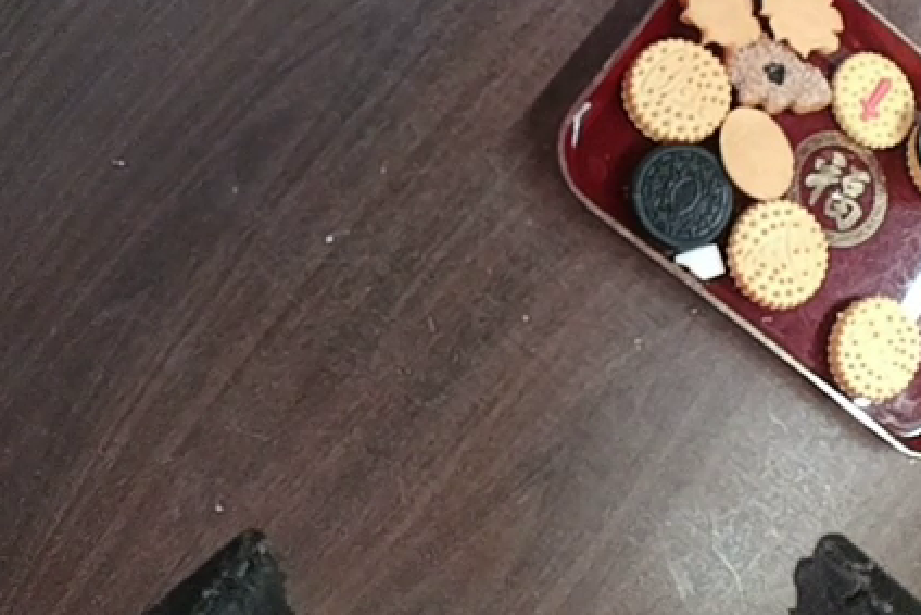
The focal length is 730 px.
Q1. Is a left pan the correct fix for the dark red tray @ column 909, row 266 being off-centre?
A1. no

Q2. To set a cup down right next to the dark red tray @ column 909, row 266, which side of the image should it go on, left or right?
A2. right

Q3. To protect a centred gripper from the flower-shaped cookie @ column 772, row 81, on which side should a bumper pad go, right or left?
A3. right

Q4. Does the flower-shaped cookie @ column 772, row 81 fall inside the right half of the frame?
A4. yes

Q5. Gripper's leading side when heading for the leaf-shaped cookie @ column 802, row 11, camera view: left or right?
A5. right

